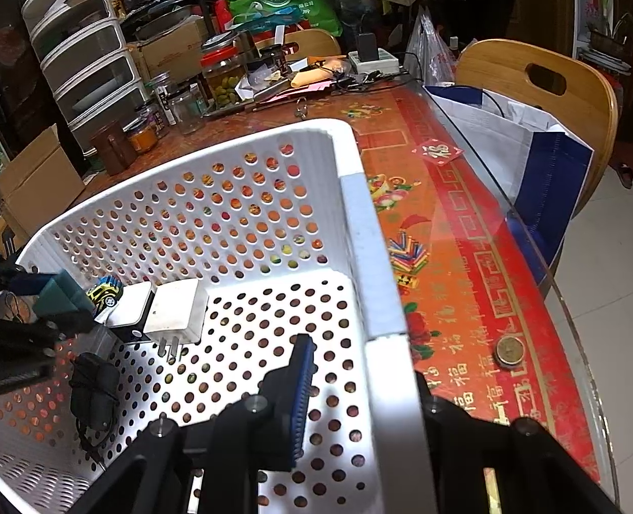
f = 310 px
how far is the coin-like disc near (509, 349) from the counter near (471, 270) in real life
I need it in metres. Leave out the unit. 0.076
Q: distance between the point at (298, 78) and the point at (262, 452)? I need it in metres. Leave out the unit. 0.675
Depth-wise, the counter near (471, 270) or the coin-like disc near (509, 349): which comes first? coin-like disc
